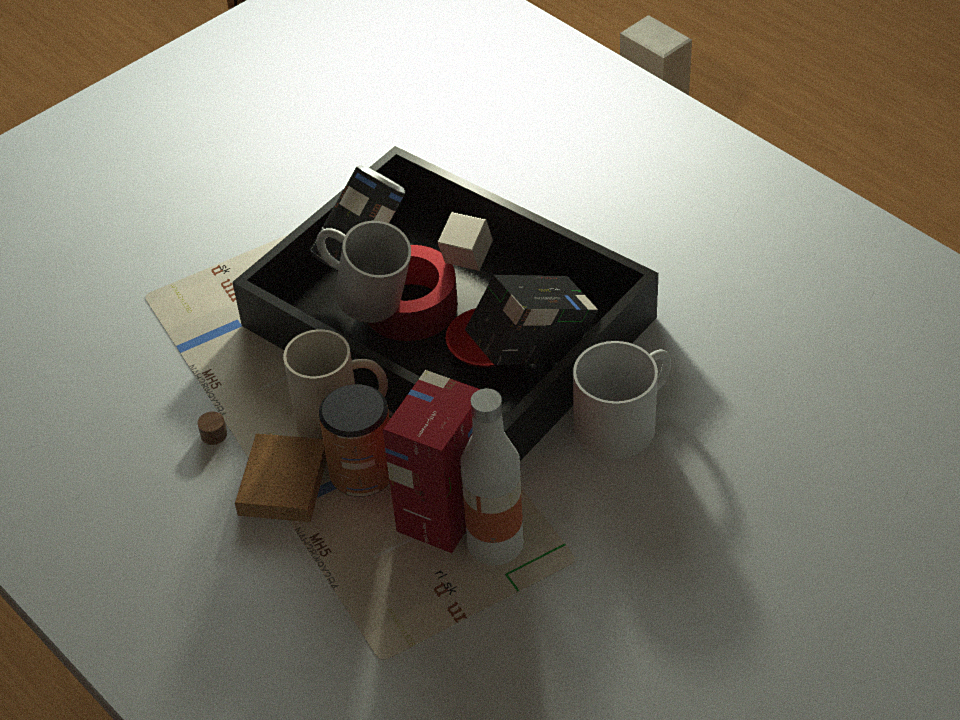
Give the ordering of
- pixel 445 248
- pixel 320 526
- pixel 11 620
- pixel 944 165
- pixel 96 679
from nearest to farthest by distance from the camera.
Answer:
pixel 96 679
pixel 320 526
pixel 445 248
pixel 11 620
pixel 944 165

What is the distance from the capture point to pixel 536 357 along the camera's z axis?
1.925 meters

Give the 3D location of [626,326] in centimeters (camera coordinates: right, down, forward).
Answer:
(17.0, -3.9, 196.6)

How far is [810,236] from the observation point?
2.113m

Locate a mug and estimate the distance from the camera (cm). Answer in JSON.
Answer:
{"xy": [617, 381], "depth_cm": 192.4}

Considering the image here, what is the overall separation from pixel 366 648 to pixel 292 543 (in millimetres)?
160

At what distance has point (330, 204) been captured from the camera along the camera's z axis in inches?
81.90

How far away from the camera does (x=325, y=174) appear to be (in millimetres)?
2234

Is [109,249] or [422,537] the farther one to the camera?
[109,249]

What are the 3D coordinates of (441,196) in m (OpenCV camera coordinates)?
(-0.048, -0.206, 2.134)

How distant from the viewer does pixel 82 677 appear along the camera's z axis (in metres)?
1.727

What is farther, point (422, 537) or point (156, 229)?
point (156, 229)

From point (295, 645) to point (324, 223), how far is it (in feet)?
1.872

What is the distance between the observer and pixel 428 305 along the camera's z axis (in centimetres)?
198.9

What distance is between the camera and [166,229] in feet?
7.137

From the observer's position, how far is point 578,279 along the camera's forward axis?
206.0cm

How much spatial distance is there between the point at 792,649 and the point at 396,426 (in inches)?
18.02

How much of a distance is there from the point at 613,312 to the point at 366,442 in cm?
33.6
